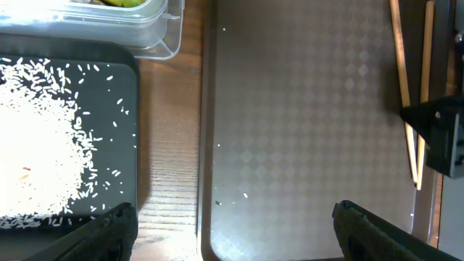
The straight-line distance between the gripper tips and the brown tray at pixel [304, 109] is 208 mm.
